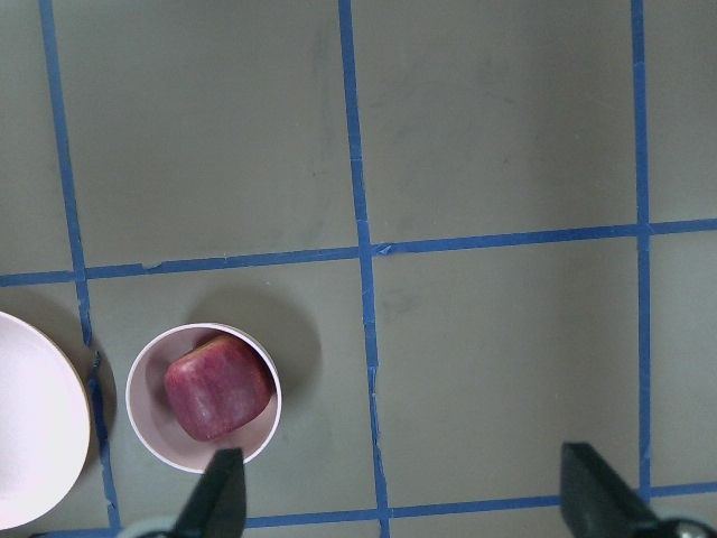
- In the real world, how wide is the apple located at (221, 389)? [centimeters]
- 7.5 centimeters
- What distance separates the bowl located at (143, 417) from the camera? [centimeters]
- 40.6 centimeters
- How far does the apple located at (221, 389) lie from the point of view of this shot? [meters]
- 0.385 meters
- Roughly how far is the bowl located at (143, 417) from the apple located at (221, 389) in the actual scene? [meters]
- 0.075 meters
